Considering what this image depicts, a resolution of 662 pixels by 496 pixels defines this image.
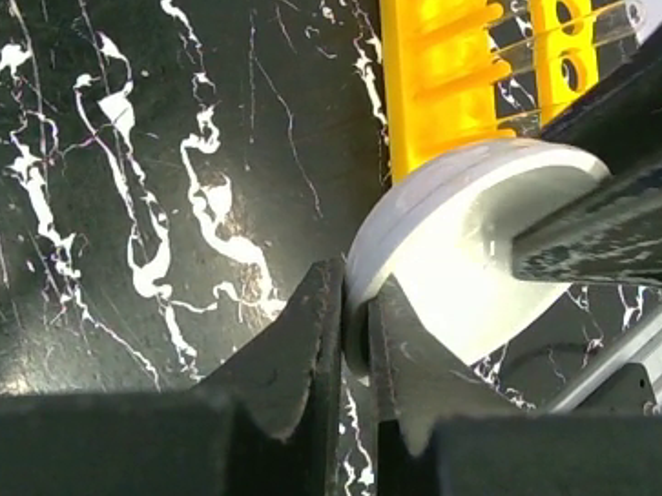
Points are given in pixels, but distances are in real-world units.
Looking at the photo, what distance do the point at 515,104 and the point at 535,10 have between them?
116mm

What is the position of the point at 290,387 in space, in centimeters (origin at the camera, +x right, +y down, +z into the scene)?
(-0.5, 1.7, 8.7)

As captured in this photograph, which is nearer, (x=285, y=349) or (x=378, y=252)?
(x=285, y=349)

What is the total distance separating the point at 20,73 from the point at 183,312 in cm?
12.6

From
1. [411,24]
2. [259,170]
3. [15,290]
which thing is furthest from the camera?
[411,24]

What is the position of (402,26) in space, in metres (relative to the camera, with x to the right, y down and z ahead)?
(0.041, -0.128, 0.402)

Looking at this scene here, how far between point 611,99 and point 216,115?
24.2 centimetres

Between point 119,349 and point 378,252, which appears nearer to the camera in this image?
point 378,252

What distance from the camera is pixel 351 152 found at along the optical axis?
0.394 m

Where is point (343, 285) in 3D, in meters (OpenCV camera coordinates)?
(0.002, 0.007, 0.132)

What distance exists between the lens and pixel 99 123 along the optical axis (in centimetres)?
32.0

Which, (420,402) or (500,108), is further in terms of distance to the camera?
(500,108)

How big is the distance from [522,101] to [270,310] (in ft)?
0.772

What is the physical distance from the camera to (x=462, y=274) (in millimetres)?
149

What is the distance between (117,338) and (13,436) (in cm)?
29.7

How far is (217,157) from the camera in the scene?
13.79 inches

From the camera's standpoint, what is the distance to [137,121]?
330 mm

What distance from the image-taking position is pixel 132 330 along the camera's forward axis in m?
0.324

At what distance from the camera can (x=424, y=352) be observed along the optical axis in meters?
0.100

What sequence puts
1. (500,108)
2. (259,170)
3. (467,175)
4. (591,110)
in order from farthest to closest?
1. (500,108)
2. (259,170)
3. (591,110)
4. (467,175)

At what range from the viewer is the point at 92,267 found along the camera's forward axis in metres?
0.315

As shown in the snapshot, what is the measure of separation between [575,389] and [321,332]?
41.8 cm

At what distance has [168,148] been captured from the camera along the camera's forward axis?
33.7 cm
